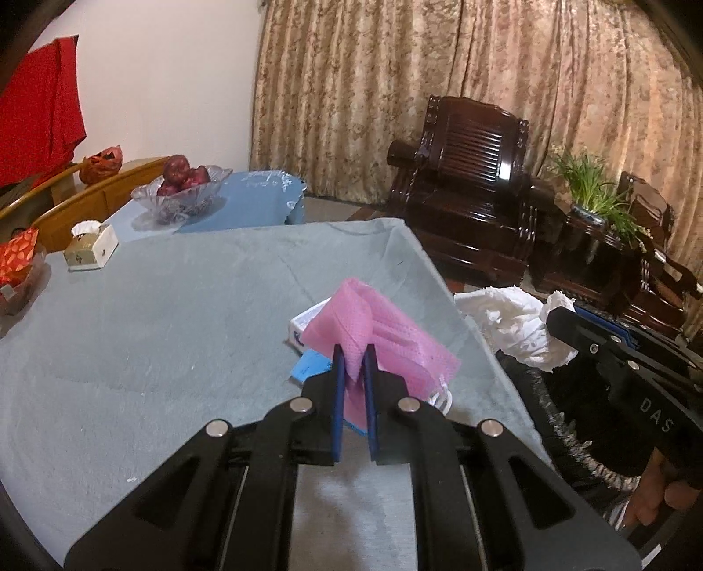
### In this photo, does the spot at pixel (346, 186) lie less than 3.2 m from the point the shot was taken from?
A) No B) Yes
B)

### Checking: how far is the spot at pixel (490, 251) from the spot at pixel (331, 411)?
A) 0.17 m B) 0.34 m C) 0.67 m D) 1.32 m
D)

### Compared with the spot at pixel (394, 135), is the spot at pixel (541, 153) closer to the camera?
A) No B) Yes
B)

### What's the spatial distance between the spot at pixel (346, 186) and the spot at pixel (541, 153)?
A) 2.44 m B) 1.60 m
B)

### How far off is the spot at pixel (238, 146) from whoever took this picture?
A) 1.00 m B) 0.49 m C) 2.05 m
C)

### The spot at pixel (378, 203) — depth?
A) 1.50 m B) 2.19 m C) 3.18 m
B)

